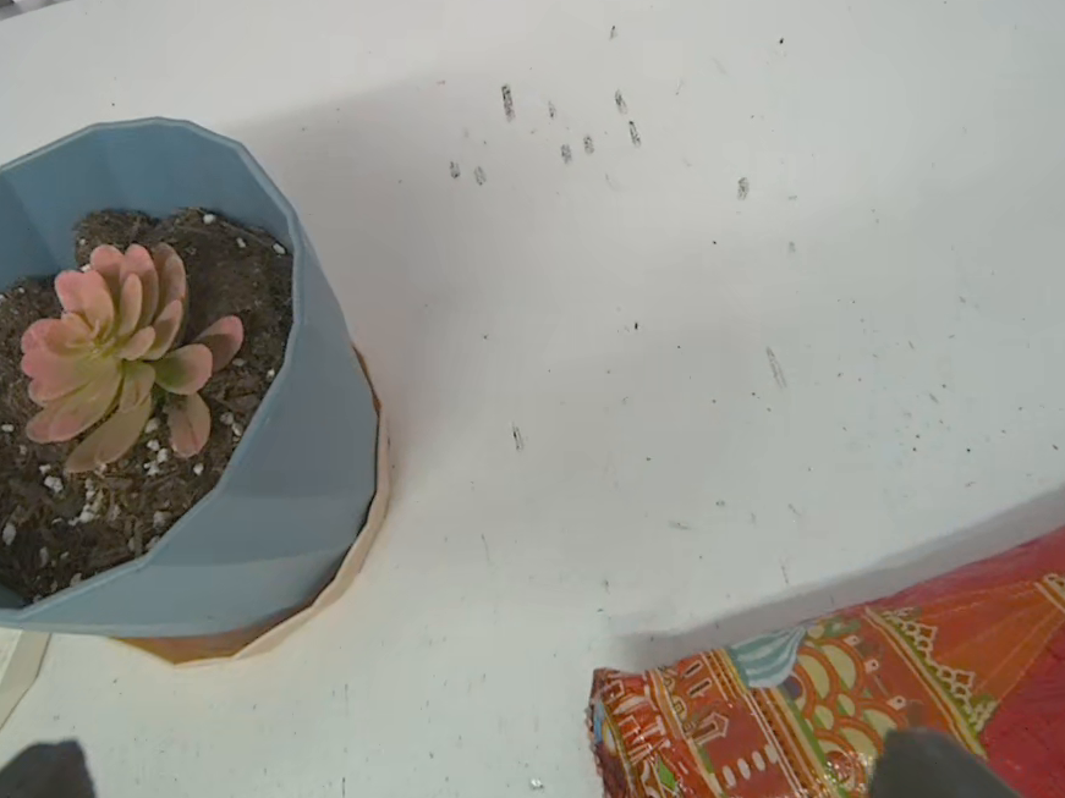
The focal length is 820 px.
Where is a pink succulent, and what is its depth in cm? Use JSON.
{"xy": [104, 359], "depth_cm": 21.9}
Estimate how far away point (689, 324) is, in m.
0.309
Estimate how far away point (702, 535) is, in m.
0.273
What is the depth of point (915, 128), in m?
0.325
